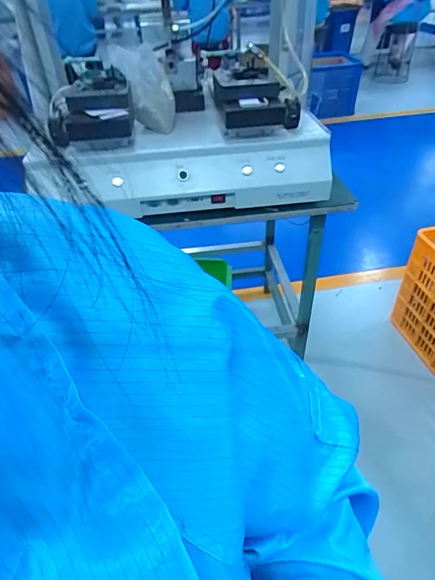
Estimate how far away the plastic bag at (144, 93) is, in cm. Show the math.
Endpoints: (119, 45), (163, 133)
Physical span: about 22.2 cm
Apparent span = sqrt((163 - 119)^2 + (133 - 45)^2) = 98 px
Focal length: about 400 px
Distance = focal length * physical span / apparent span = 400 * 22.2 / 98 = 90.6 cm
